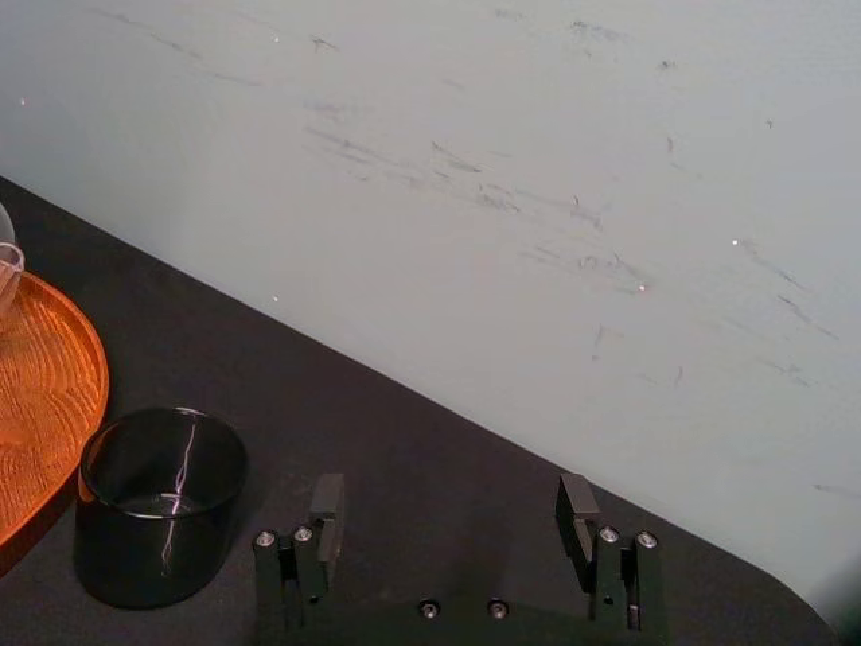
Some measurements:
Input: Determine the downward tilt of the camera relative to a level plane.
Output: 25 degrees.
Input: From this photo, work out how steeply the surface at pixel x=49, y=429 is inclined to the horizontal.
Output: 1 degree.
